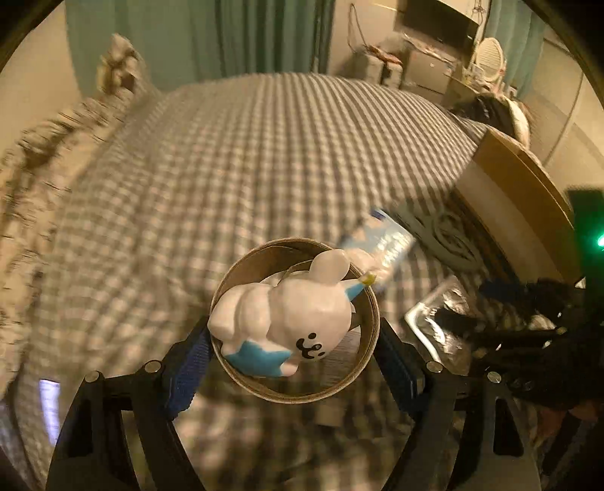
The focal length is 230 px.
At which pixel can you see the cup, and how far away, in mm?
[261, 393], 88 mm

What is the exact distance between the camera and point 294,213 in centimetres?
22.2

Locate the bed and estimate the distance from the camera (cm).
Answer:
(264, 151), 25.9 cm

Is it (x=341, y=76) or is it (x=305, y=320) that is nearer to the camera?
(x=305, y=320)

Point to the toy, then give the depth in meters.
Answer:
[287, 321], 0.087 meters

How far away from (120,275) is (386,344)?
0.201 m

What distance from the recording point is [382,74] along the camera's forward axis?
1130mm

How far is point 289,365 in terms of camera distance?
0.093 metres

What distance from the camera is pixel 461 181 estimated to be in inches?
7.73

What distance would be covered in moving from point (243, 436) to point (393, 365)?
8.7cm

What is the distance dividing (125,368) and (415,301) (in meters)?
0.226

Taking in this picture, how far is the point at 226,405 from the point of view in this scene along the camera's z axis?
0.113 m

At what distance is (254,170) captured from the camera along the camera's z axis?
0.809 ft

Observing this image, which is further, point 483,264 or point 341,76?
point 341,76

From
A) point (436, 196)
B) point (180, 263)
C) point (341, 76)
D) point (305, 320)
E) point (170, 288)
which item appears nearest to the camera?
point (305, 320)

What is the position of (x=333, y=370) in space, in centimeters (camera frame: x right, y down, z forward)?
(2.9, 8.1, 15.4)

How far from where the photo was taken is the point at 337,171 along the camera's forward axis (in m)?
0.250

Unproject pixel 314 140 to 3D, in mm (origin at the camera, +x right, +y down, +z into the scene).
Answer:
(28, -153, 273)

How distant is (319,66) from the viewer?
1449 millimetres

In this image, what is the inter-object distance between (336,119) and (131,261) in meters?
0.329
